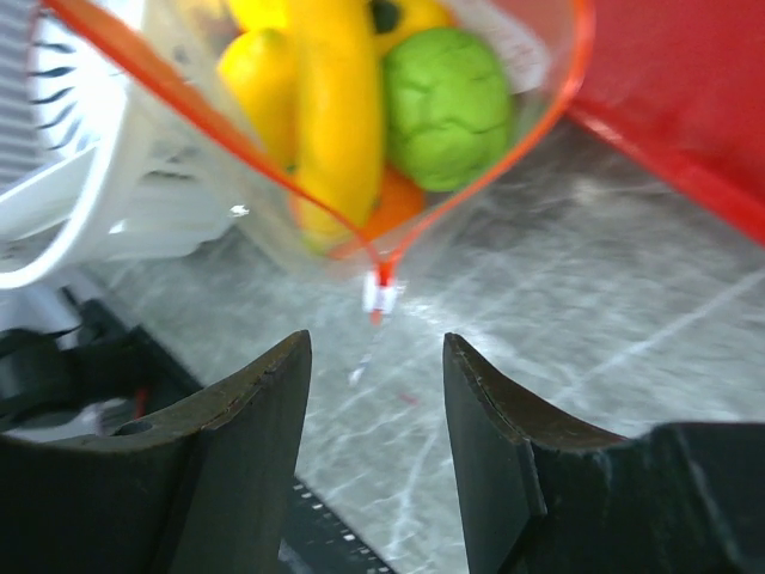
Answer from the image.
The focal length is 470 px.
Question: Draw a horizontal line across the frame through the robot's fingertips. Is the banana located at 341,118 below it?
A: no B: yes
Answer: A

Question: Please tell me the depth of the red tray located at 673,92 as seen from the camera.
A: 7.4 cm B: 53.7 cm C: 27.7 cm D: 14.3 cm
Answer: C

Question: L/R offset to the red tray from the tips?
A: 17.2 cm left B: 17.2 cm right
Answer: B

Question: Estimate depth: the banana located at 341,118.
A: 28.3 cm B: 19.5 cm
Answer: B

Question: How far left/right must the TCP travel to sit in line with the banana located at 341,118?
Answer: 1.7 cm left

